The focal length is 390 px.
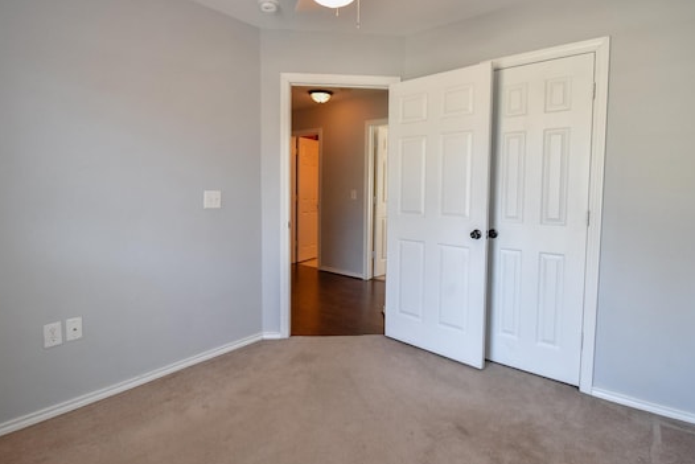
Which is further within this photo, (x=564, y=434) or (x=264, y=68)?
(x=264, y=68)

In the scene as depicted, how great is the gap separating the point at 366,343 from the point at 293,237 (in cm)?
352

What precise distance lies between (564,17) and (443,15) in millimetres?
770

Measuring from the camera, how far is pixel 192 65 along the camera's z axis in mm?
2538

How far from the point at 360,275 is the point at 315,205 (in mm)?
1942

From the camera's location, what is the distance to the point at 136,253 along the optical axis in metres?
2.37

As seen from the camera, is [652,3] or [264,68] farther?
[264,68]

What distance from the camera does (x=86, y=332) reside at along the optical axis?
7.21 feet

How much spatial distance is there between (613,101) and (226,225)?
102 inches

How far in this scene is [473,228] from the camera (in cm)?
258

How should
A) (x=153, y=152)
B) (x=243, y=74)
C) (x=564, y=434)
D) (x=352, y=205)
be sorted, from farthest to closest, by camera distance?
(x=352, y=205) > (x=243, y=74) > (x=153, y=152) > (x=564, y=434)

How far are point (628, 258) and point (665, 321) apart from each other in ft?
1.20

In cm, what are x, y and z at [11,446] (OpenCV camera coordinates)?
(-155, 98, 185)

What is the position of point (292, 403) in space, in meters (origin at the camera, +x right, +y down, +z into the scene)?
(-0.30, 0.95, 2.21)

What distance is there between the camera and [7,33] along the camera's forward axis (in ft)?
5.95

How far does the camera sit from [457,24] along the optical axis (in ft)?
8.94

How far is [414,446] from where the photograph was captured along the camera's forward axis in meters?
1.85

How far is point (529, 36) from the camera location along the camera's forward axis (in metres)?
2.41

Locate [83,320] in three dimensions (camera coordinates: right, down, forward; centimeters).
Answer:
(-146, 48, 218)

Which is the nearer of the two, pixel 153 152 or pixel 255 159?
pixel 153 152

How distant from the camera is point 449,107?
263 cm

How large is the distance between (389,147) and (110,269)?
207cm

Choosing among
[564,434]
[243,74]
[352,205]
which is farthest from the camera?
[352,205]
